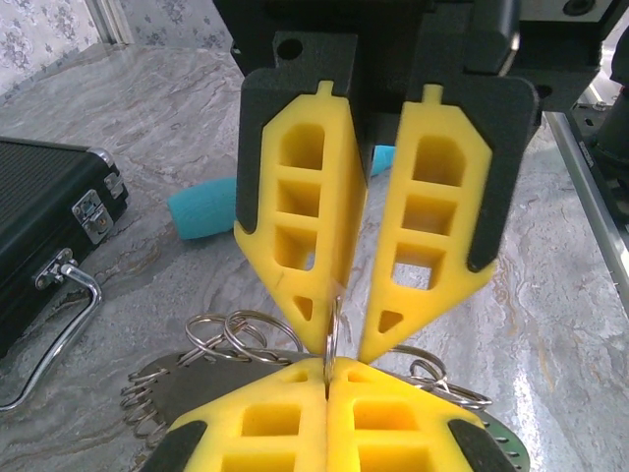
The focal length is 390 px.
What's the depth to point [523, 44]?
It's about 4.0 inches away.
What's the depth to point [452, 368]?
It's about 9.8 inches away.
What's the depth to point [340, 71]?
It's about 3.4 inches away.
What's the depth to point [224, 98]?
It's about 19.9 inches away.
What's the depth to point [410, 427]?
It's about 2.7 inches away.
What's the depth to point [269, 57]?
It's about 4.2 inches away.
